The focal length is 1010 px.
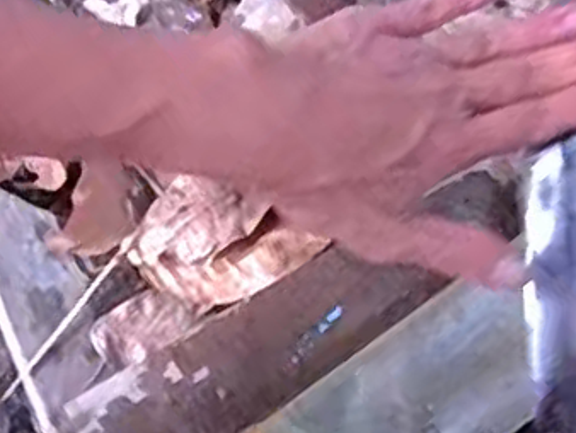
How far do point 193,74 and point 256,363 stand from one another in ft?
0.53

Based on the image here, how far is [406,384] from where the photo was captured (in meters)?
0.43

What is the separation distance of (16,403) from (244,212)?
0.485 feet

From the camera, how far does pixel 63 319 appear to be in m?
0.48

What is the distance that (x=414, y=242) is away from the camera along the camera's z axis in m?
0.39

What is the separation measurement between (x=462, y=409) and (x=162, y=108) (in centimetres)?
18.9

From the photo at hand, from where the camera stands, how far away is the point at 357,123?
1.223 feet

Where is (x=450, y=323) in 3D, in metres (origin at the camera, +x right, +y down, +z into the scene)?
(0.068, 0.044, 0.429)

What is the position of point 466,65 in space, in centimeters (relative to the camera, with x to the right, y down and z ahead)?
(7.2, -6.1, 40.9)

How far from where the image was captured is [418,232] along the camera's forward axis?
1.287 ft

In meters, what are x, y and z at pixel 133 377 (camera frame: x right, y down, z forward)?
(-0.068, 0.071, 0.454)

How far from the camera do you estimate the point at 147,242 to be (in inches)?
18.94

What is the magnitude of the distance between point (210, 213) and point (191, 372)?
7.6 centimetres

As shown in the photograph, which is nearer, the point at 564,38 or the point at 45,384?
the point at 564,38

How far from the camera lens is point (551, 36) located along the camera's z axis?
1.382 feet

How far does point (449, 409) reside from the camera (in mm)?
429

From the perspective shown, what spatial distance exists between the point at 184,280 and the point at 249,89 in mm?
158

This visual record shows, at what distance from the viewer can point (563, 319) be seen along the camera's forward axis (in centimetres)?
42.7

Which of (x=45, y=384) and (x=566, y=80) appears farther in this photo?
(x=45, y=384)

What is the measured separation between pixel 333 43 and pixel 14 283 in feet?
0.65
